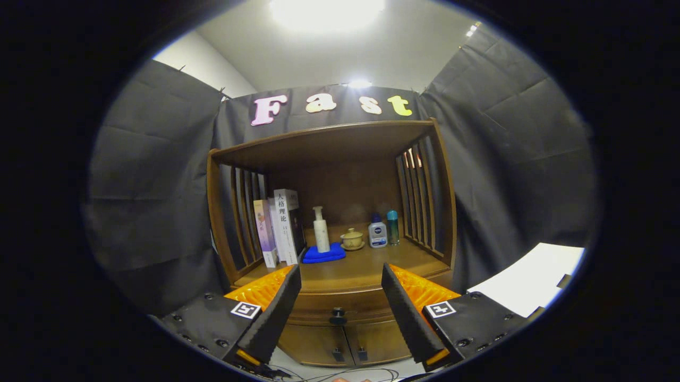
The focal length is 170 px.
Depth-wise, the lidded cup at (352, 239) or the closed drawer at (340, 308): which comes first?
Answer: The closed drawer.
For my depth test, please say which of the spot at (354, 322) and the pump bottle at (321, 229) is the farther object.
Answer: The pump bottle at (321, 229).
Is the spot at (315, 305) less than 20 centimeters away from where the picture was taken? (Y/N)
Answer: N.
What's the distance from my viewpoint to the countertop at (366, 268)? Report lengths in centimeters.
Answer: 43.2 centimeters.
